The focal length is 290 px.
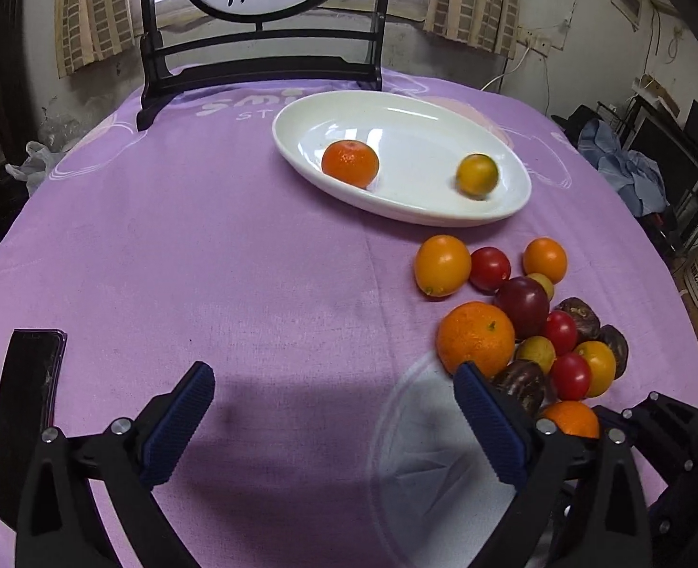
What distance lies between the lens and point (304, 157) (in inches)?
9.70

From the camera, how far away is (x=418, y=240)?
20.8cm

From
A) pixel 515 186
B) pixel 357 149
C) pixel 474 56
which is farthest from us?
pixel 474 56

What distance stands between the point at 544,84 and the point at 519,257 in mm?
1258

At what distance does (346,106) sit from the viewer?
309 mm

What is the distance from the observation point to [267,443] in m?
0.121

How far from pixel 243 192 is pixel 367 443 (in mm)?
201

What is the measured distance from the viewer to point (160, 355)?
13.6 centimetres

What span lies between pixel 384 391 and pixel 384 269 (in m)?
0.079

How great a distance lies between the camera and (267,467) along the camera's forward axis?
0.114 metres

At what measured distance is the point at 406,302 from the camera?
17.6 cm

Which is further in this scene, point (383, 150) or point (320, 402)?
point (383, 150)

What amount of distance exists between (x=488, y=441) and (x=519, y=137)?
0.455 metres

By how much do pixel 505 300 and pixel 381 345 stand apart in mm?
79

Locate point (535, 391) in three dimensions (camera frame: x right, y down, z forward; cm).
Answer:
(9.5, 5.4, 12.0)

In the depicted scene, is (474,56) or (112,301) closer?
(112,301)

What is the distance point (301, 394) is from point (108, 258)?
0.573 feet

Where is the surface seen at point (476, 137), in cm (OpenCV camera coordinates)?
(15.8, -17.7, 30.3)

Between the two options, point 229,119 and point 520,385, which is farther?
point 229,119

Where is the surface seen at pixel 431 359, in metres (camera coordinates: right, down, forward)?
(0.047, 0.042, 0.157)

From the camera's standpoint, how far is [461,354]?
0.136m

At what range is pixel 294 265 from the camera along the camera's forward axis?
0.183 m

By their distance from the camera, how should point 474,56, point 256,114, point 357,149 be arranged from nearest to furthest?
1. point 357,149
2. point 256,114
3. point 474,56
